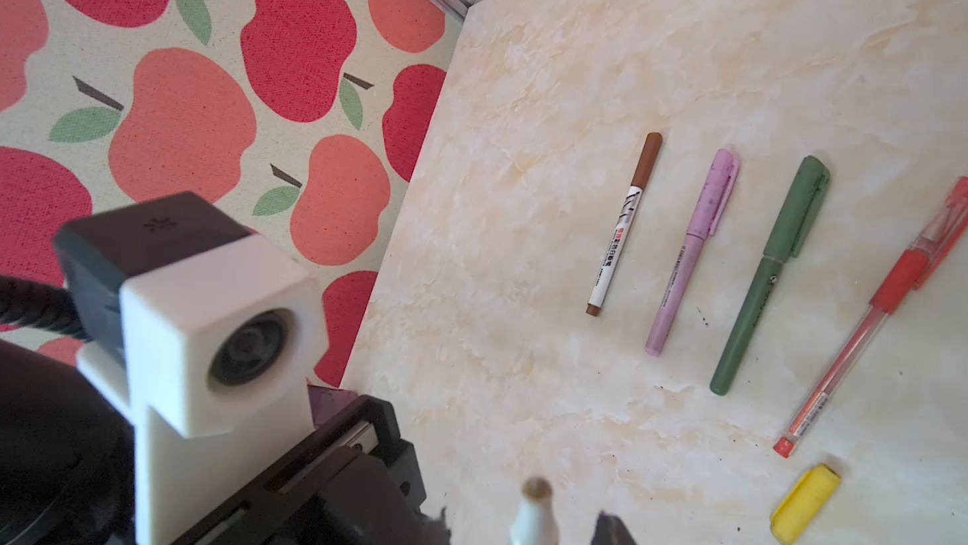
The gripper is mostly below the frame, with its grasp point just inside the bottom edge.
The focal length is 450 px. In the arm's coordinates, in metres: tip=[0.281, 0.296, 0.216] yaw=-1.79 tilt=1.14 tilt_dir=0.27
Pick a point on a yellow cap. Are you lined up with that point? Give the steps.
Yellow cap: pixel (806, 504)
Where the gripper would land if lowered straight down: (804, 530)
Error right in the image ≈ 0.004 m
Error up in the image ≈ 0.011 m
Image right, in the arm's axes = (cos(yaw), sin(yaw)) = (cos(-1.79), sin(-1.79)) = (-0.217, -0.976)
Image up, in the arm's axes = (-sin(yaw), cos(yaw)) = (0.976, -0.217)
Move = error right × image right + error up × image up = 0.004 × (-0.217, -0.976) + 0.011 × (0.976, -0.217) = (0.010, -0.006) m
Target = tip + move = (0.281, 0.296) + (0.010, -0.006) = (0.291, 0.290) m
Length of the move = √(0.010² + (-0.006)²) = 0.012 m
Lined up (within 0.02 m)? 0.012 < 0.02, so yes
